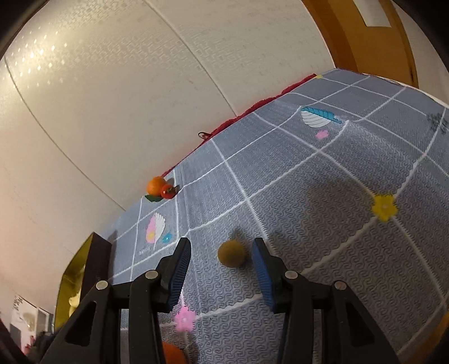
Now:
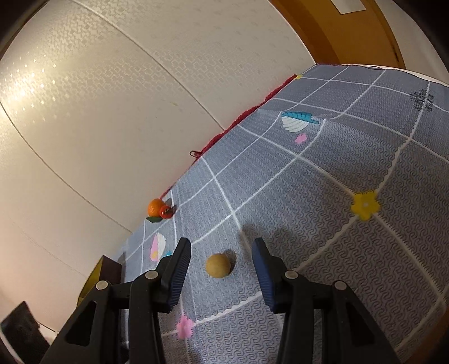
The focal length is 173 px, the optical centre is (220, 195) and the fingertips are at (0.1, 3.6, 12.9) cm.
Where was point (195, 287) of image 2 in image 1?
[200, 275]
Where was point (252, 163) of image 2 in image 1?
[269, 151]
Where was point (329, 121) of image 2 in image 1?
[352, 123]
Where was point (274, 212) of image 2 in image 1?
[294, 203]
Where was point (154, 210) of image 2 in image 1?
[155, 188]
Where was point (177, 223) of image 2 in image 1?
[180, 204]
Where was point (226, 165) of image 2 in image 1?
[239, 150]
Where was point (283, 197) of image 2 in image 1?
[304, 188]
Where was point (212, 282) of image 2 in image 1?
[221, 271]
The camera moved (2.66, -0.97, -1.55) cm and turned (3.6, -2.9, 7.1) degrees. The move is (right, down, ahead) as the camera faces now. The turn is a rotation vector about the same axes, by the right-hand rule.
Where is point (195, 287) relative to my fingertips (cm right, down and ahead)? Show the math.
In image 1: (200, 275)
Lens distortion: too large to triangulate
Depth ≈ 17.4 cm
Right of the camera ≈ -2.9 cm
Down from the camera ≈ 10.4 cm
From the fingertips = (right, down, depth) - fingertips = (-2.9, 10.4, 17.4) - (0.1, 3.6, 12.9) = (-3.0, 6.8, 4.5) cm
Between the fingers? no
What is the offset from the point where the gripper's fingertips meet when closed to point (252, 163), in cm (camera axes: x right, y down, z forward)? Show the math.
In image 1: (269, 151)
Lens distortion: small
With the camera's turn undone = (269, 151) rotated by (-3.6, 2.9, -7.1) degrees = (273, 156)
Disparity in x = 273 - 252 = 21 px
Pixels from centre = 273 - 220 = 53 px
Depth = (focal length · move right - pixels from centre · move ahead) / disparity = (173 · 2.66 - 53 · (-1.55)) / 21 = (460.18 - (-82.15)) / 21 = 542.33 / 21 = 25.8 cm
Right of the camera ≈ 4.9 cm
Down from the camera ≈ -4.9 cm
From the fingertips = (right, down, depth) - fingertips = (4.9, -4.9, 25.8) - (0.1, 3.6, 12.9) = (4.8, -8.5, 12.9) cm
Between the fingers? no
